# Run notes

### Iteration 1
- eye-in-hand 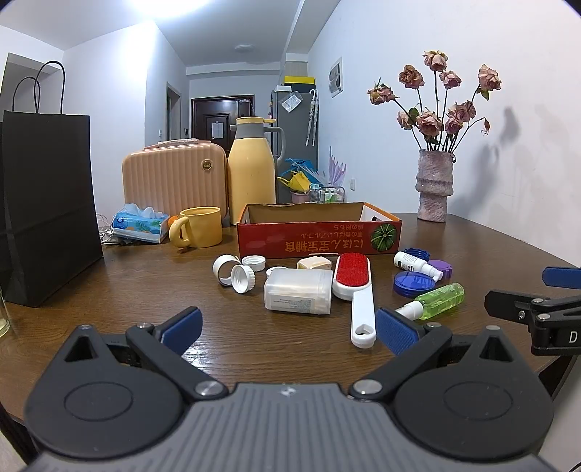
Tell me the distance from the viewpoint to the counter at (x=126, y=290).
approximately 15.0 inches
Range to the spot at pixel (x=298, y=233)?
approximately 19.6 inches
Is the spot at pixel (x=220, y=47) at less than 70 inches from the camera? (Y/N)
N

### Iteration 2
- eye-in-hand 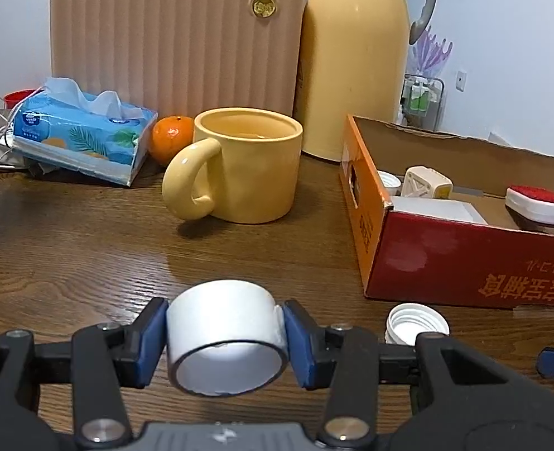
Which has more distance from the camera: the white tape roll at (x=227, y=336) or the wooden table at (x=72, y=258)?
the wooden table
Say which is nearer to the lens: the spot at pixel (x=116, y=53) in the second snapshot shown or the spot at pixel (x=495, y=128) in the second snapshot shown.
the spot at pixel (x=116, y=53) in the second snapshot shown
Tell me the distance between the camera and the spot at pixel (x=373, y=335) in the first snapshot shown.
approximately 10.1 inches
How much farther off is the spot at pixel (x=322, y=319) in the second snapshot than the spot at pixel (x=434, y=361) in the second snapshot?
approximately 6.9 inches
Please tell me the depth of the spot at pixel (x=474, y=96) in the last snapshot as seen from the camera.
approximately 64.5 inches
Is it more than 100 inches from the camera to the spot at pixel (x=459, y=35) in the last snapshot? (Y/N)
N
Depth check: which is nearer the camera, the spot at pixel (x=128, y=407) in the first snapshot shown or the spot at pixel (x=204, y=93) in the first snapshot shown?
the spot at pixel (x=128, y=407) in the first snapshot shown
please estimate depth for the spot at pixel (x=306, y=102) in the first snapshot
approximately 118.4 inches
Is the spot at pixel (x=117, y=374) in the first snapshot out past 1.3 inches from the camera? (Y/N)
Y
